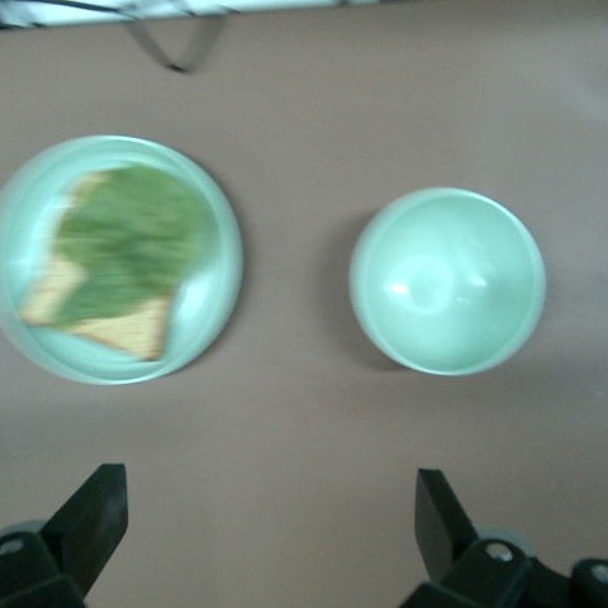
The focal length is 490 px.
Give the along-axis distance from the fingertip plane to the light blue plate at [22, 227]. Measure in inches. Answer in JSON.
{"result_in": 9.9}

what's the in-plane offset to the light blue plate at [22, 227] from the tool tip's line
Measure in inches. Answer in JSON. Positive means right and down.
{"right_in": -8.8, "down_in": -4.3}

